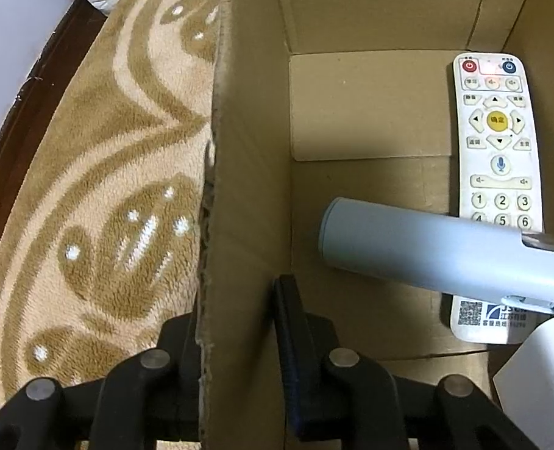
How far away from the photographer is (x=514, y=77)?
15.9cm

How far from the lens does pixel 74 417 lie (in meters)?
0.06

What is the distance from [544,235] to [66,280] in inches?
10.58

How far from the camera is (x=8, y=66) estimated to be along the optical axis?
0.78 m

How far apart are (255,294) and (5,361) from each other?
24.2 cm

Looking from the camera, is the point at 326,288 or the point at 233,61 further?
the point at 326,288

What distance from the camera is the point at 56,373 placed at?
0.20m

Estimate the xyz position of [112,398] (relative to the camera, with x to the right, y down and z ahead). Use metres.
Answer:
(-0.031, 0.035, 0.063)

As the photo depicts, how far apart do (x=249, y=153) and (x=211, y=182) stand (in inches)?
1.25

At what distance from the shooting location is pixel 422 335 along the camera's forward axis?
0.16 metres

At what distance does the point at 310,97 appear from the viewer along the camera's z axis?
200 mm

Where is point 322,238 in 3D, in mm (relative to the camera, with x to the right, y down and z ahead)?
(19, 6, 158)

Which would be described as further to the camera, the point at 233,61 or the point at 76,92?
the point at 76,92

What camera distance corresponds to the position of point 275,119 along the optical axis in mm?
148

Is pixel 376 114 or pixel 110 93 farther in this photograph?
pixel 110 93

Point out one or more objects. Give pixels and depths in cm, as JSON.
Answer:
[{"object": "remote", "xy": [498, 140], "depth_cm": 15.7}, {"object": "bottle", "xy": [447, 247], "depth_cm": 13.2}]

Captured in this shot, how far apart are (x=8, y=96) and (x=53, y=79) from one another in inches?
6.13

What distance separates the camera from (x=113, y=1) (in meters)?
0.84
